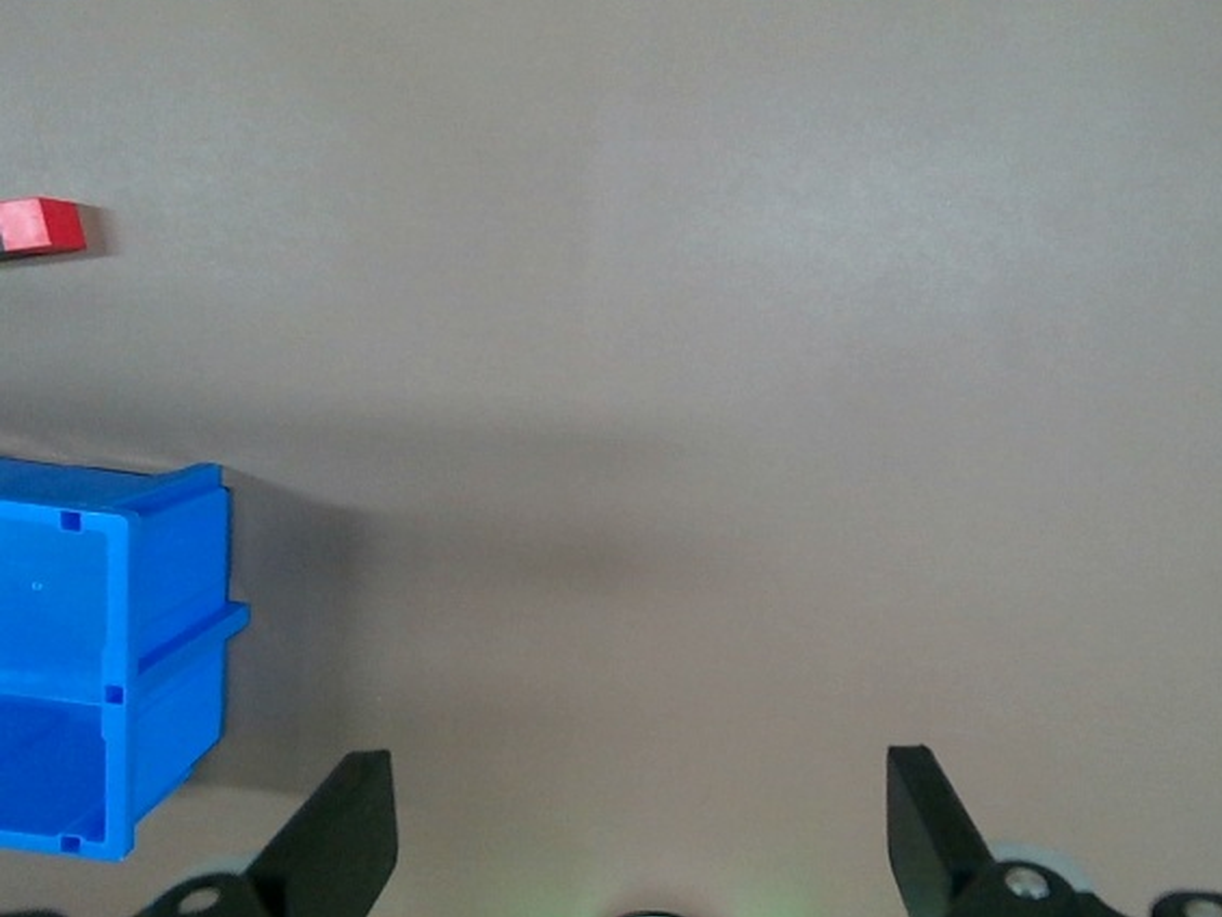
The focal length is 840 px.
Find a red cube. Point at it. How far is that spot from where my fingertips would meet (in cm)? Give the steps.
Where the fingertips would meet: pixel (642, 760), depth: about 16.4 cm
Red cube: pixel (40, 226), depth: about 61.7 cm
Forward = object depth - fingertip depth = 61.7 - 16.4 = 45.3 cm
Right of the fingertips: about -47.9 cm
Down from the fingertips: about -23.1 cm
Distance = sqrt(forward^2 + right^2 + down^2) = sqrt(45.3^2 + (-47.9)^2 + (-23.1)^2) = 69.9 cm
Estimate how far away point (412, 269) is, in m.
0.642
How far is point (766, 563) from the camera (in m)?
0.674
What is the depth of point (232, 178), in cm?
63.5
